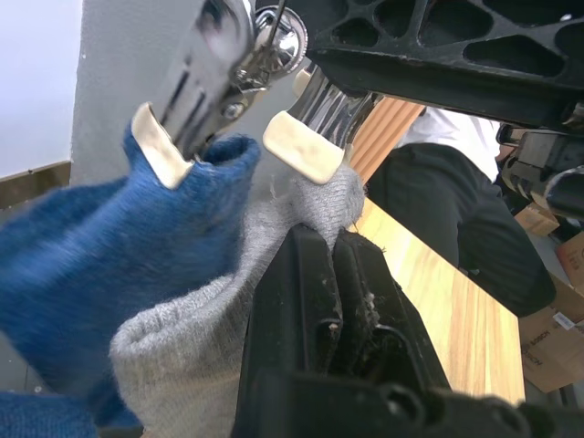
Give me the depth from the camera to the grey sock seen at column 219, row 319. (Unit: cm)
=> 8.4
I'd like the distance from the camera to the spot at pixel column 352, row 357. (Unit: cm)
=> 6.3
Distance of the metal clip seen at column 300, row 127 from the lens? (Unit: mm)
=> 80
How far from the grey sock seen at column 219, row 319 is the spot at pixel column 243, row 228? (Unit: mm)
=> 24
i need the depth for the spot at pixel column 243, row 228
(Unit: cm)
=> 9.5
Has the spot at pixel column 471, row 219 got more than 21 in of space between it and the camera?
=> yes
